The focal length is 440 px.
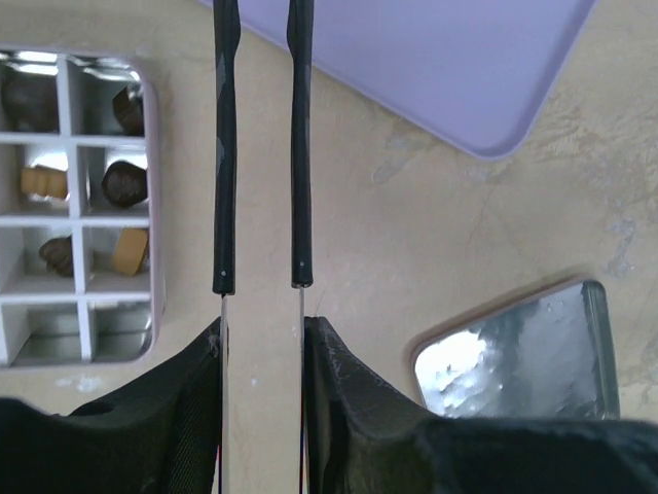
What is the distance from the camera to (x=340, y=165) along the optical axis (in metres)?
0.331

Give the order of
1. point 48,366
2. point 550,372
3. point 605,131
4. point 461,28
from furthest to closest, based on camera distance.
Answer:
point 550,372
point 605,131
point 461,28
point 48,366

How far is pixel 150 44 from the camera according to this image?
10.97 inches

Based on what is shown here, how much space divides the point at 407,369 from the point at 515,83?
0.809ft

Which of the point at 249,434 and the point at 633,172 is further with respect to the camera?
the point at 633,172

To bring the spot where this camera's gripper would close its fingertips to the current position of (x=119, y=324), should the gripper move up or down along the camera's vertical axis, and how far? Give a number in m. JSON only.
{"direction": "down", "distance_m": 0.030}

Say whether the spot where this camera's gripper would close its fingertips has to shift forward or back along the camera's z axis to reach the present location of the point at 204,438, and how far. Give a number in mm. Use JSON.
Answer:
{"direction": "back", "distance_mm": 62}

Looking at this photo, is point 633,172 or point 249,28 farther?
point 633,172

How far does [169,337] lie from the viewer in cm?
32.5

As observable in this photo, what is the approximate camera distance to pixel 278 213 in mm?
326

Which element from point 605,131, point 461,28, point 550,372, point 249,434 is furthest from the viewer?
point 550,372

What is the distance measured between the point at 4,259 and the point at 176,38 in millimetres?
174

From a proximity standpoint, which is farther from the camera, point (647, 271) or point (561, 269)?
point (647, 271)

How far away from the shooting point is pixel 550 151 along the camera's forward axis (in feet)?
1.233

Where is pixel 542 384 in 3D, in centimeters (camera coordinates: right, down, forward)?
(19.8, 12.8, 42.3)

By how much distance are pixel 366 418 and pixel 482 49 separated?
1.101 ft

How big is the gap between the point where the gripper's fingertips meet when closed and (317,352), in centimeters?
3.9

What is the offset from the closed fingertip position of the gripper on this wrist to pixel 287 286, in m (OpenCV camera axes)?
(-0.015, 0.004, 0.194)

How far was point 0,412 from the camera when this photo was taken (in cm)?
3.2

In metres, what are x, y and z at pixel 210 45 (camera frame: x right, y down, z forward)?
(-0.079, -0.133, 0.289)

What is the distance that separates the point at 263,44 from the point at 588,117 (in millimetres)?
272

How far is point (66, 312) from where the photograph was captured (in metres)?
0.297

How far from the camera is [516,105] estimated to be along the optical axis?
35.4cm

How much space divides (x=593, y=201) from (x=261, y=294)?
298mm

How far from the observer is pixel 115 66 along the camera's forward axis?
25.8cm

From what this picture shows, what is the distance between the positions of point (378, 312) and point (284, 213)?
4.52 inches

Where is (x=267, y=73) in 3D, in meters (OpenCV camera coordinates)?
(-0.043, -0.119, 0.302)
